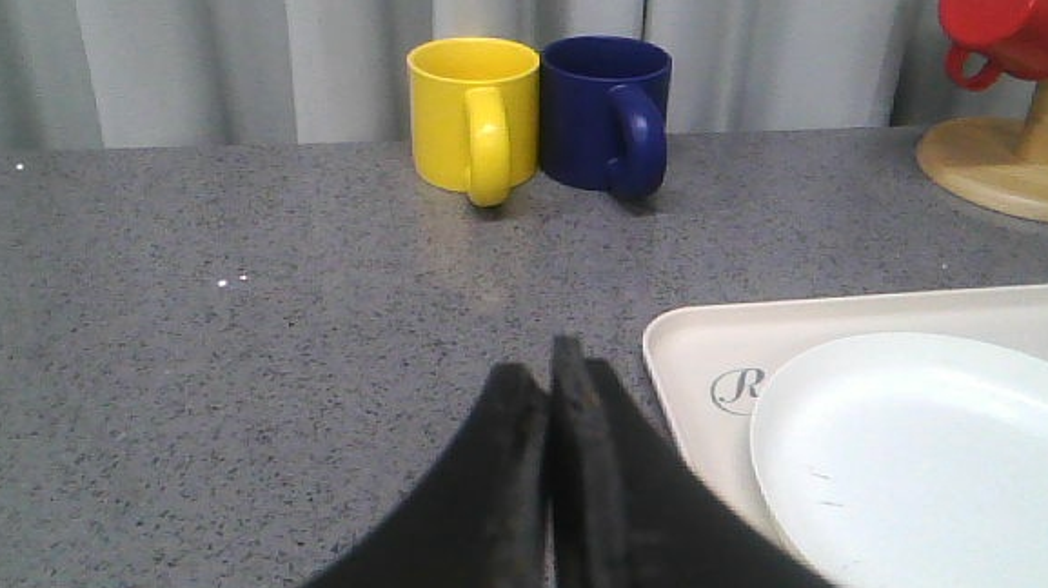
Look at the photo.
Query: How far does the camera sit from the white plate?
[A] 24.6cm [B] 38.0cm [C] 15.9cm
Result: B
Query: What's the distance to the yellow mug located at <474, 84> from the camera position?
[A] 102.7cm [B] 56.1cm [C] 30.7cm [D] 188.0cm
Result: B
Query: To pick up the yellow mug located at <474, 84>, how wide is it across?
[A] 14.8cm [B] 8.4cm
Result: B
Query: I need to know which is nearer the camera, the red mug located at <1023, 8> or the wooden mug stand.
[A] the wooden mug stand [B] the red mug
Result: B
